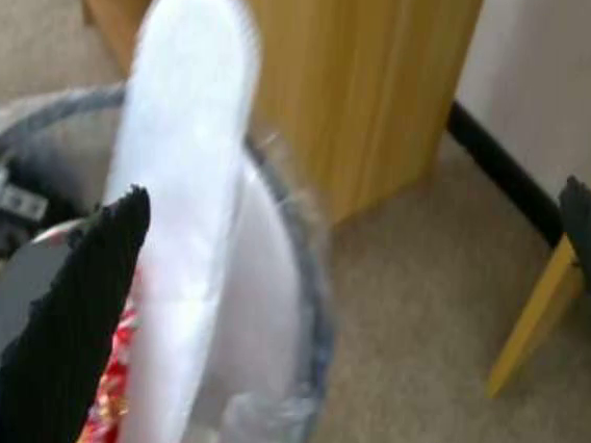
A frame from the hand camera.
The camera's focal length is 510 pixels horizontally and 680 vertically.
- Tell me how far into the scene the spot at pixel (341, 390) sits, measured from the camera. Use centimeters.
- about 60.8 centimeters
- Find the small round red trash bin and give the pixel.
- no small round red trash bin in this image
- How far is the spot at pixel (545, 313) located from the spot at pixel (130, 33)? Use centimeters.
- about 69.8 centimeters
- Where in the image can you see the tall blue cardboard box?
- not in frame
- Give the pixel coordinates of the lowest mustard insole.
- not in view
- Locate the insole and estimate the distance from the camera (centimeters).
- (183, 198), 25.9 centimeters
